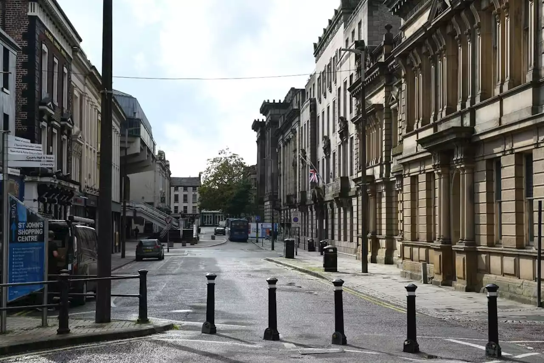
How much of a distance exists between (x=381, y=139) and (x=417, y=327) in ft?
81.5

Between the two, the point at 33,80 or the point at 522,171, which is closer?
the point at 522,171

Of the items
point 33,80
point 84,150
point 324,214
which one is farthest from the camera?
point 324,214

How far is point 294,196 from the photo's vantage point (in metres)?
77.2

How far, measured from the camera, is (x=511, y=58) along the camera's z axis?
1977 centimetres

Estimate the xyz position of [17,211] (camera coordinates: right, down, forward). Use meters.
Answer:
(-4.64, 0.55, 13.25)

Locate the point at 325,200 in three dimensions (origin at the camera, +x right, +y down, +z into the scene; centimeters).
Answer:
(423, 151, 5722)

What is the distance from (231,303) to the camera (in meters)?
18.5

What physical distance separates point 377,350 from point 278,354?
1.60 m

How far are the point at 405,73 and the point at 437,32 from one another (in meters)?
4.60

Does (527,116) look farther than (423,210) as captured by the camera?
No

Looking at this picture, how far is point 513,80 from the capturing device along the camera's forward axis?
64.3 ft

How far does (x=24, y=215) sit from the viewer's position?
13.5m

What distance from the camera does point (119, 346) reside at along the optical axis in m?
10.9

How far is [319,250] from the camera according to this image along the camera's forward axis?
57594 mm

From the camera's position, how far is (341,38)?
174 feet

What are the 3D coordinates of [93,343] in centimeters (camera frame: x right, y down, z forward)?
(-277, 251, 1129)

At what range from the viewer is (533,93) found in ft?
59.5

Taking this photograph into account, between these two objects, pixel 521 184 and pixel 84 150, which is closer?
pixel 521 184

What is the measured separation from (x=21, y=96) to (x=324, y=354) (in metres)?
27.8

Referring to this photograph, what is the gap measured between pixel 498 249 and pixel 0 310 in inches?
542

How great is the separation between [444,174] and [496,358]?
568 inches

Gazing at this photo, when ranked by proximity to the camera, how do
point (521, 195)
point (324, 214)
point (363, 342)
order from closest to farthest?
point (363, 342) → point (521, 195) → point (324, 214)
